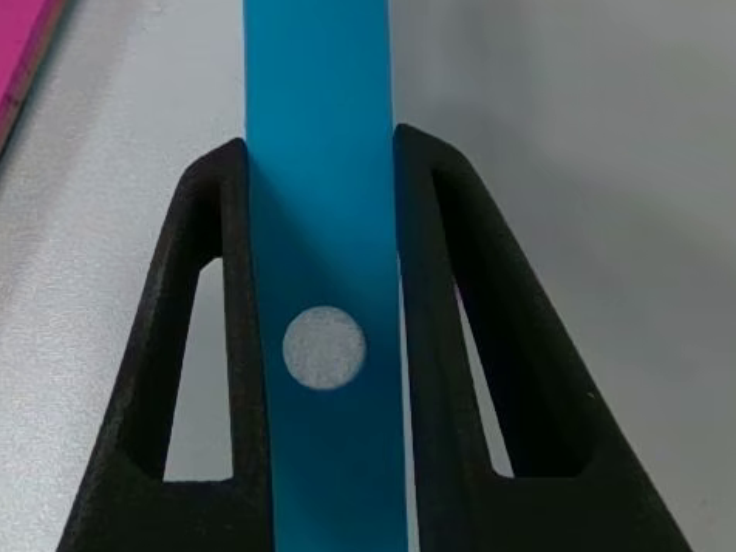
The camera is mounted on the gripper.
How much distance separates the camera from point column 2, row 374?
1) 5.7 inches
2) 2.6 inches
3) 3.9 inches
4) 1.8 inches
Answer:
1
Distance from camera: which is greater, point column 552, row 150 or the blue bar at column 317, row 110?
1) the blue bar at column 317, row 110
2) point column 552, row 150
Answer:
2
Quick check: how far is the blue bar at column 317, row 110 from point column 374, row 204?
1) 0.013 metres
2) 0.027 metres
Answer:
1
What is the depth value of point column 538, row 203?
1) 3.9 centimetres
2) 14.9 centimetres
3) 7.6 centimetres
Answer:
2
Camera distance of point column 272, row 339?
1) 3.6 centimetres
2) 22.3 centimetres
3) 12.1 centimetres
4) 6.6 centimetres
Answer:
3
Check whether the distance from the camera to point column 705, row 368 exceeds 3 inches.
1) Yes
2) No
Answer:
1
